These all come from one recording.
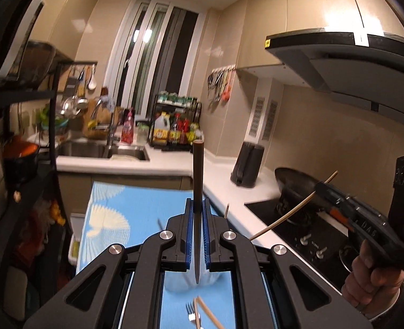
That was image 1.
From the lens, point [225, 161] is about 120.8 cm away.
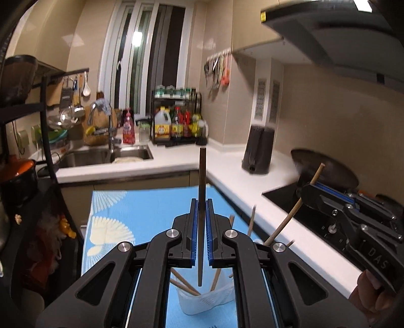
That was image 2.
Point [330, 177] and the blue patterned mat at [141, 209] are 80.4 cm apart.
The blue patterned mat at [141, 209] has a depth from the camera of 49.5 cm.
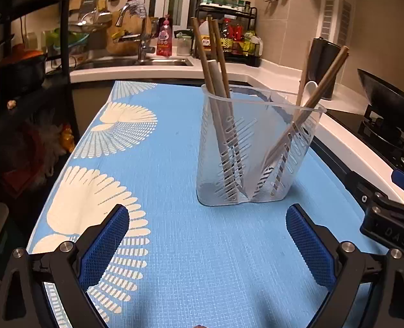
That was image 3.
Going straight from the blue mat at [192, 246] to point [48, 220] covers 19.4 cm.
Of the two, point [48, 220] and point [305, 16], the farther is point [305, 16].
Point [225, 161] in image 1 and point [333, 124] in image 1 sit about 80.7 cm from each other.
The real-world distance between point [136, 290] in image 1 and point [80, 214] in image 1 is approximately 103.7 cm.
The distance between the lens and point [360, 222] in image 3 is 24.4 cm.
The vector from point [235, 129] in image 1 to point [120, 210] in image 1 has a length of 91.7 cm.
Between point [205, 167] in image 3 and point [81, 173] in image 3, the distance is 20.3 cm.
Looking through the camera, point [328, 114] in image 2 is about 63.5 cm away.
